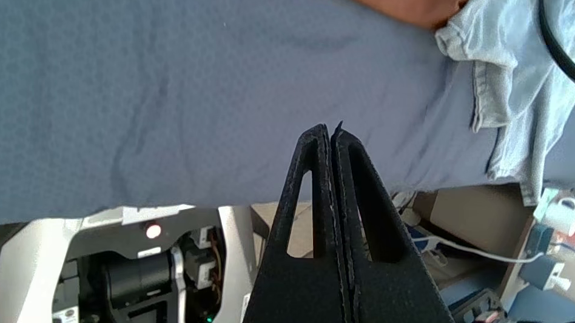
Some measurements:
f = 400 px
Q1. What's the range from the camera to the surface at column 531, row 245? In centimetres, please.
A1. 122.9 cm.

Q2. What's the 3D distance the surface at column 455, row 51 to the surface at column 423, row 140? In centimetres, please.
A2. 12.6 cm.

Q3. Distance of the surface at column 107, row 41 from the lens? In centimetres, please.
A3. 22.0 cm.

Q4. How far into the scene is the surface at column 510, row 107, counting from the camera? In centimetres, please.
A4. 53.7 cm.

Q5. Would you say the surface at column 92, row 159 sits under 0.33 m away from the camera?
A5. Yes.

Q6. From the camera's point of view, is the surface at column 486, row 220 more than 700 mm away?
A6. Yes.

